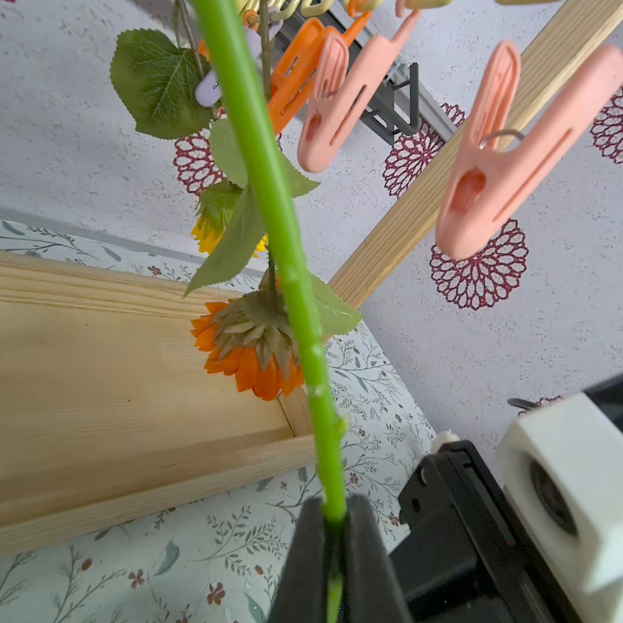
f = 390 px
(1) does the orange flower @ <246, 333> fall within 0.07 metres of gripper tips
Yes or no?
Solution: No.
